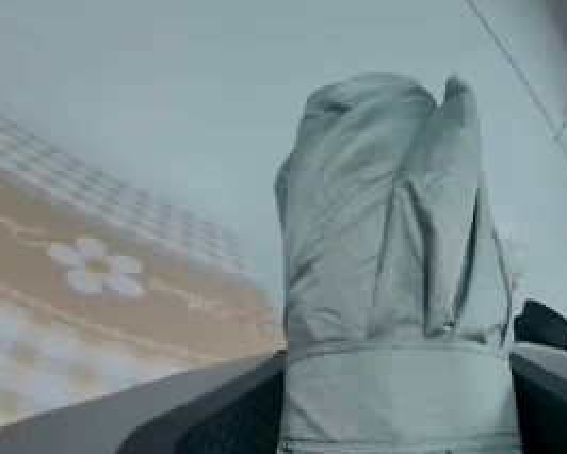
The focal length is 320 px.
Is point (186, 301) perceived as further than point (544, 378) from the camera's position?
Yes

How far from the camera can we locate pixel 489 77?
4.151 feet

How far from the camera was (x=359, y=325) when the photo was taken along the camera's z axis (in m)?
0.089

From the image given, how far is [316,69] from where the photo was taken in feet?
3.562

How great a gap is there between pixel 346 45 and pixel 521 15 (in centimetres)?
110.4

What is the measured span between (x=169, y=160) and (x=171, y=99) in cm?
19.7

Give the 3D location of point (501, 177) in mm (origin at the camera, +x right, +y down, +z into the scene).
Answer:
(1225, -266, 1523)

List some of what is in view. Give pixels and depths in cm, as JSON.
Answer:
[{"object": "umbrella", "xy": [393, 284], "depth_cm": 8.9}]

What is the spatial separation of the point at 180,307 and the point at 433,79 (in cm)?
128.7

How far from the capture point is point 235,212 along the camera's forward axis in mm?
1204

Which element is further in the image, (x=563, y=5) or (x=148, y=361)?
(x=563, y=5)

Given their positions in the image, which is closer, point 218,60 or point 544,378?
point 544,378

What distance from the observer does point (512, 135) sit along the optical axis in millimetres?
1436

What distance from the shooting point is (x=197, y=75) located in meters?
1.007

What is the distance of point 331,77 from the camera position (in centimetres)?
110.9

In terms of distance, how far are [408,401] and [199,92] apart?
1109 millimetres

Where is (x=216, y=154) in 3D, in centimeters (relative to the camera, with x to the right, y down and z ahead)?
(-23.3, -24.0, 111.5)

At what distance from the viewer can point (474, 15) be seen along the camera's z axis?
1.123m
